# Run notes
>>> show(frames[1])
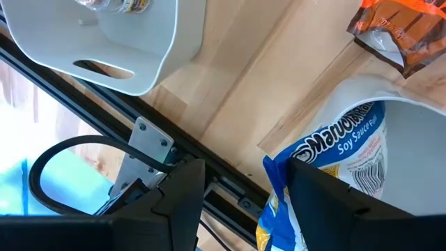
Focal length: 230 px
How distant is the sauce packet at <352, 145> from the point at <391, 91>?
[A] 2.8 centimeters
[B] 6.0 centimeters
[B]
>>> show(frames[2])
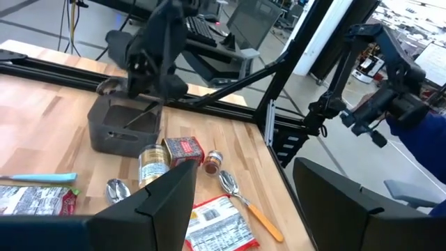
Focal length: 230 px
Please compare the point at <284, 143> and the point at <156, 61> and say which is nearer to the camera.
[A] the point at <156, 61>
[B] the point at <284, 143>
[A]
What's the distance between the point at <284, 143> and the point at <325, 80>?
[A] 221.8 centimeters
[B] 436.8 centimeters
[B]
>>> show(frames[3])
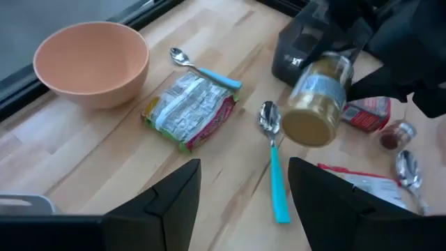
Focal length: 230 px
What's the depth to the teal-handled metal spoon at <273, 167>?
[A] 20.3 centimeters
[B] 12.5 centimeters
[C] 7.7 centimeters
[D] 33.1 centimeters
[D]
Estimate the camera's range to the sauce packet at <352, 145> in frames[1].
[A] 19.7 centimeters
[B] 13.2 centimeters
[B]
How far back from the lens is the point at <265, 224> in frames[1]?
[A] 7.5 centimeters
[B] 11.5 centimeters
[B]
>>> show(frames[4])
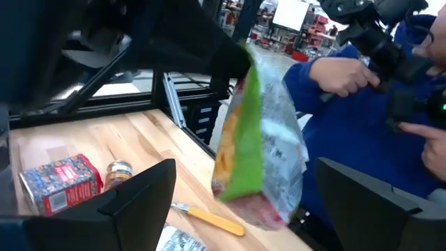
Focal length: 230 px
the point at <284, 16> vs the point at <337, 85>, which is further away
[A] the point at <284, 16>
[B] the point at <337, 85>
[A]
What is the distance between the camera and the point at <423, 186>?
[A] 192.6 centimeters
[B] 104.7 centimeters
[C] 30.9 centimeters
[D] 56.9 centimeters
[D]
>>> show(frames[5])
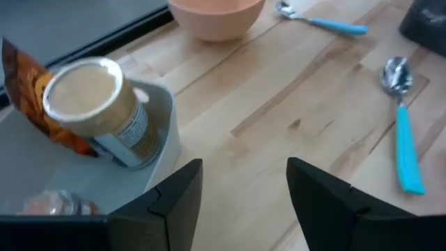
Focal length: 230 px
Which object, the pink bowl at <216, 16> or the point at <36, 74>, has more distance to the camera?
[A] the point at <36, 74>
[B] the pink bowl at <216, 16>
[B]
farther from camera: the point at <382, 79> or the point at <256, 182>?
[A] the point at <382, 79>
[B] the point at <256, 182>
[A]
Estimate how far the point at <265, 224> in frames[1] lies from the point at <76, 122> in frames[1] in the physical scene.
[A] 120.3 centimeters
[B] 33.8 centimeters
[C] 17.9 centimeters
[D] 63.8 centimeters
[B]
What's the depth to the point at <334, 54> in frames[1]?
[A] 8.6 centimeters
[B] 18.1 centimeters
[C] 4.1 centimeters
[B]
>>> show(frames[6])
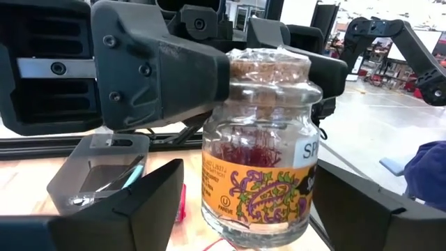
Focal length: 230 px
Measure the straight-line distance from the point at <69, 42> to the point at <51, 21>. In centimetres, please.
1.0 centimeters
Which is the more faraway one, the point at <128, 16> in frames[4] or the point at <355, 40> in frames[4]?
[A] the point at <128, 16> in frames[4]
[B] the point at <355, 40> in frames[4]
[B]
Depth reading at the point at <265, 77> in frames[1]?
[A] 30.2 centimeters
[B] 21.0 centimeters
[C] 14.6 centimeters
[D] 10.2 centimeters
[B]
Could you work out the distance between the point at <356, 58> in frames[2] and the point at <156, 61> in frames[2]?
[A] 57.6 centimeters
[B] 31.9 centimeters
[A]
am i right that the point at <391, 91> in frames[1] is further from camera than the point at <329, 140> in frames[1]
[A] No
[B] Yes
[B]
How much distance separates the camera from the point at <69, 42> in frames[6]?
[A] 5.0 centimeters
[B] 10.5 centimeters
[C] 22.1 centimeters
[B]
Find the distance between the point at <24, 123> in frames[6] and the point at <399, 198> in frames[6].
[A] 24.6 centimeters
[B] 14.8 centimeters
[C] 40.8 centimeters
[B]
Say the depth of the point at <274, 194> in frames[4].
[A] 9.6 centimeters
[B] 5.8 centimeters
[A]
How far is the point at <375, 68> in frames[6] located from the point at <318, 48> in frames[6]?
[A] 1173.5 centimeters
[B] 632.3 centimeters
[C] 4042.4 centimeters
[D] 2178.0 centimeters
[B]
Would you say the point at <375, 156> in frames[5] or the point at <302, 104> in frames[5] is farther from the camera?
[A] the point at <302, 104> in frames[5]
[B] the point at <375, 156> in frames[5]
[A]
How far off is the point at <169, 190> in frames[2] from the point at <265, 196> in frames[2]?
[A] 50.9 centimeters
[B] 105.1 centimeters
[A]
